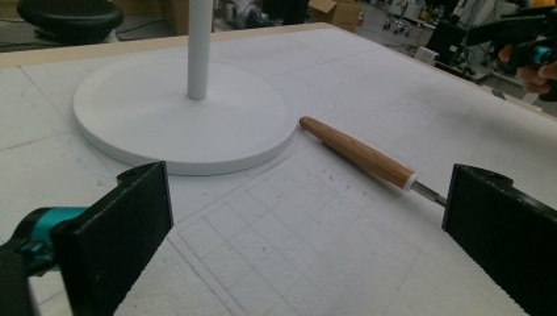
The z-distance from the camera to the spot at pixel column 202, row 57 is 25.7 centimetres.
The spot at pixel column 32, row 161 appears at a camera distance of 19.4 centimetres.
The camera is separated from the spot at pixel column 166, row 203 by 9.1 centimetres.
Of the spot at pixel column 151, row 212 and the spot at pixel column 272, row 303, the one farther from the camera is the spot at pixel column 272, row 303.
